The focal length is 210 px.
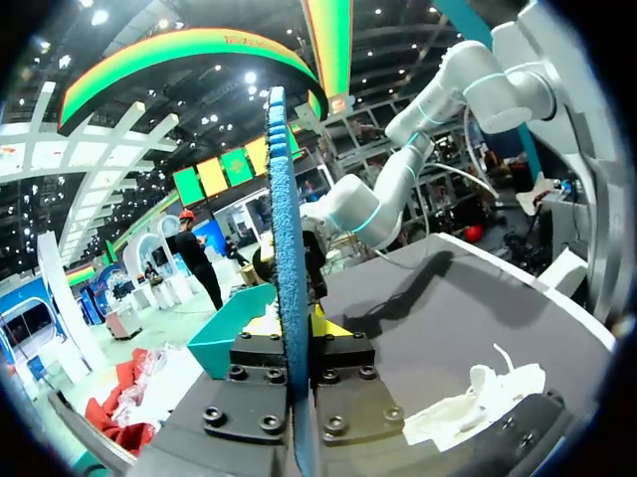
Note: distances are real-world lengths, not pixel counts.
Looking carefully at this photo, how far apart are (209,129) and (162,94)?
7.952 feet

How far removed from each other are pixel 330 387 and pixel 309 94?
284.97 inches

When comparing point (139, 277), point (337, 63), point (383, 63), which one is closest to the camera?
point (337, 63)

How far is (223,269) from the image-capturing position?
5.299m

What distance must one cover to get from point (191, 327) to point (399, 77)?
910.3cm

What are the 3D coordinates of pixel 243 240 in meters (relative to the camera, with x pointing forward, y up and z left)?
(6.861, -0.149, 2.242)

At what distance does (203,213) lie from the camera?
682.7 cm

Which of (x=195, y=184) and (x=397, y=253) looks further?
(x=195, y=184)

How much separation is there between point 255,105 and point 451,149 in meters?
5.769

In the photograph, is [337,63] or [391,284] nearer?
[391,284]

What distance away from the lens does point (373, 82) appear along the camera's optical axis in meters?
5.577

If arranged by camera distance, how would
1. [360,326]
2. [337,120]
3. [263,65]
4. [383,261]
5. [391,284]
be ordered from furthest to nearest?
[263,65] → [337,120] → [383,261] → [391,284] → [360,326]

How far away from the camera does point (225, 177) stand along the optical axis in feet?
22.318

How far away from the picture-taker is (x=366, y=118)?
201.8cm

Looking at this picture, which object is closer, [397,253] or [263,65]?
[397,253]

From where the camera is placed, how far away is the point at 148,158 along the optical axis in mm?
5213

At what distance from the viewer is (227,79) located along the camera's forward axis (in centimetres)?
393.5

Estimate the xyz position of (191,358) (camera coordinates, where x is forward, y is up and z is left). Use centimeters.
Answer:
(186.5, -142.1, 137.8)

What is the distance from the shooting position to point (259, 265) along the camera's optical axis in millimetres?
322

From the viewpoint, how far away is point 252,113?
5.853m

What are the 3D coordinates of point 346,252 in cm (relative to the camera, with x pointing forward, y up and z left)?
(364.9, -28.7, -64.4)

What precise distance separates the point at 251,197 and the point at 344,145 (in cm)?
522.3

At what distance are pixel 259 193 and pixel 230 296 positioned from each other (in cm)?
387.5
